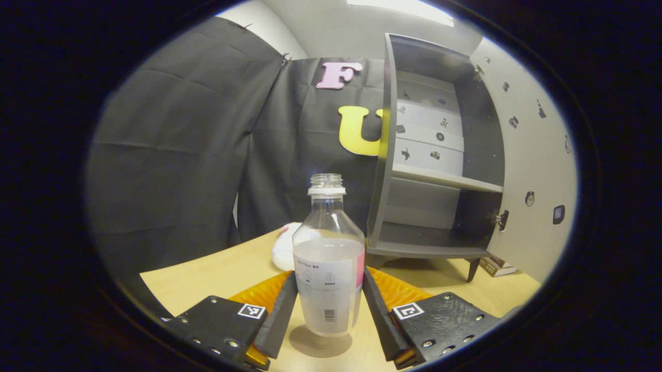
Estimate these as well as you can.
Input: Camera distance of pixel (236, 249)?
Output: 477 mm.
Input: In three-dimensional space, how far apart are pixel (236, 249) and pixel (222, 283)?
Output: It's about 210 mm.
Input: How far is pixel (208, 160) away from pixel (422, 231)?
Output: That's roughly 1039 mm.
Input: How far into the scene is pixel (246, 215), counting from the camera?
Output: About 994 mm from the camera.
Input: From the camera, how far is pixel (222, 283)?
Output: Estimated at 278 mm.
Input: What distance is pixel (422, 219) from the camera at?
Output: Around 578 mm.
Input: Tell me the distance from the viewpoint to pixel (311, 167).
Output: About 901 mm from the camera.
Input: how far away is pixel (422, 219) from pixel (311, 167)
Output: Straight line: 636 mm.
